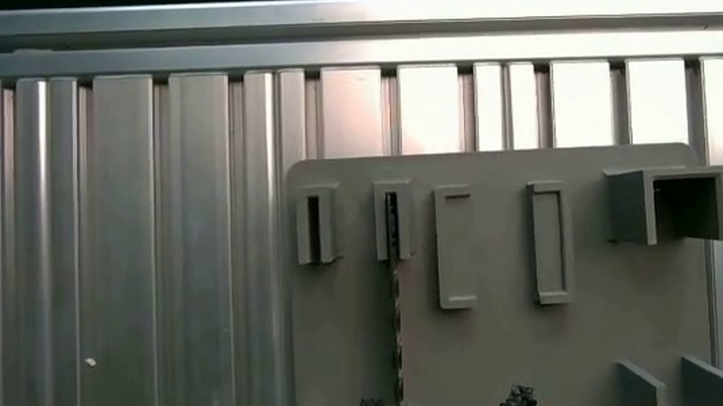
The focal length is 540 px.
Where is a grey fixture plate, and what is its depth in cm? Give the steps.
Pixel: (635, 308)
Edge pixels: (294, 337), (707, 317)
Apparent size = √((707 − 294)² + (337 − 317)²) = 413 px
True size ≈ 20.7 cm
Distance from the camera = focal length × true size / apparent size = 540 × 20.7 / 413 = 27.1 cm
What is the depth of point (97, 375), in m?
0.270
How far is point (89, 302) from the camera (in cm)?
27.1
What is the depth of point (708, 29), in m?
0.281
